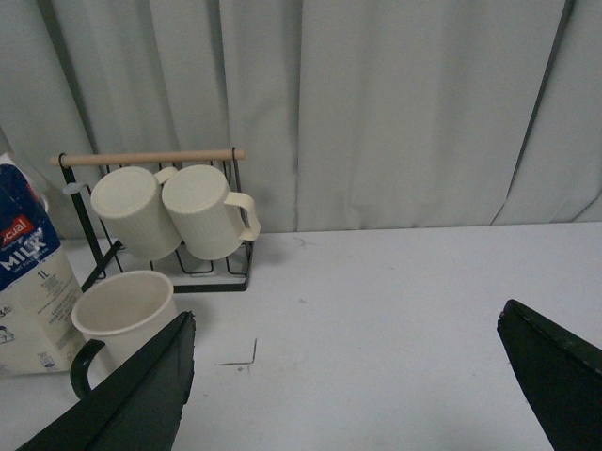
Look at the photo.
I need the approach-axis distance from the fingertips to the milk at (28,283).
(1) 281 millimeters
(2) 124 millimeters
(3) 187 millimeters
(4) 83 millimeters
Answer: (3)
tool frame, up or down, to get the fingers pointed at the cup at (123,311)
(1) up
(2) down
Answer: (2)
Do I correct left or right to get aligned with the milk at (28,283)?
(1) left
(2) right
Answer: (1)
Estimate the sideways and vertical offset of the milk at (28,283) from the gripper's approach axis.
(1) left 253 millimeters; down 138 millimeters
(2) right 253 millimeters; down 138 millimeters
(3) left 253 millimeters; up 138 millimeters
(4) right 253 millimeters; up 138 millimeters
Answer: (1)
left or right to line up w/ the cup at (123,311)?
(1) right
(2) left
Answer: (2)
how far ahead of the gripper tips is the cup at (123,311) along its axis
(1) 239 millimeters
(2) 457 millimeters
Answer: (1)
